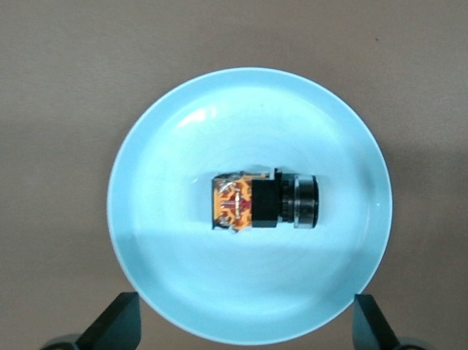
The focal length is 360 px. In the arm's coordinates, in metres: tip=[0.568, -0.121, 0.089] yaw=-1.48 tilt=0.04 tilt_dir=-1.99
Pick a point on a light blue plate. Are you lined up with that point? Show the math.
Light blue plate: at (257, 286)
Where the gripper would land: (250, 252)
Gap right in the picture: about 0.005 m
Gap up in the picture: about -0.026 m
Picture right, in the arm's axes = (cos(yaw), sin(yaw)) = (cos(-1.48), sin(-1.48)) = (0.091, -0.996)
Picture up, in the arm's axes = (-sin(yaw), cos(yaw)) = (0.996, 0.091)
Move = gap right * picture right + gap up * picture up = 0.005 * (0.091, -0.996) + (-0.026) * (0.996, 0.091) = (-0.025, -0.007) m
Target = tip + move = (0.568, -0.121) + (-0.025, -0.007) = (0.543, -0.128) m
Length of the move = sqrt((-0.025)^2 + (-0.007)^2) = 0.026 m
Lined up (within 0.02 m)? 0.026 >= 0.02, so no
